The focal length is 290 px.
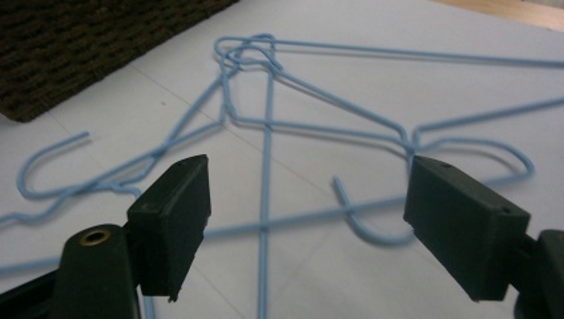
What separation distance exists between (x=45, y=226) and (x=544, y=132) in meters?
0.374

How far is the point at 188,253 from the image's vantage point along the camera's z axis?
0.261 ft

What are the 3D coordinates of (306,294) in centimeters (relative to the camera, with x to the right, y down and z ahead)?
(1.4, 7.7, 16.3)

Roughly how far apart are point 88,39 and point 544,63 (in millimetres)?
432

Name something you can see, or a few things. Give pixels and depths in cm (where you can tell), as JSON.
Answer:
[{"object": "basket", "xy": [80, 47], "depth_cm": 27.7}, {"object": "hangers", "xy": [269, 133]}]

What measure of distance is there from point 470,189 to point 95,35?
338mm

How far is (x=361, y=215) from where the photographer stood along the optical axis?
189mm

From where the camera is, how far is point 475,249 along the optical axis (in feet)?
0.231

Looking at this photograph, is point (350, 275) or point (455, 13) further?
point (455, 13)

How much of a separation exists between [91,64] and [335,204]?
0.277 metres

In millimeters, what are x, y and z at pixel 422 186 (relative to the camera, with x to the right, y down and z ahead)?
(44, 9, 89)

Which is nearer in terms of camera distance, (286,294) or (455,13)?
(286,294)

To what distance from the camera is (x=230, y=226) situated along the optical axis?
19.2cm

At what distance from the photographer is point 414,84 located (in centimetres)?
26.3

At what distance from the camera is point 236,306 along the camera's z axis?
0.162 meters

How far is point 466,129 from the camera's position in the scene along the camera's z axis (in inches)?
8.92

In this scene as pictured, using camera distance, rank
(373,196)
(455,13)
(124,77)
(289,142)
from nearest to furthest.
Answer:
(373,196)
(289,142)
(124,77)
(455,13)

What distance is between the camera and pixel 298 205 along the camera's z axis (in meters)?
0.198
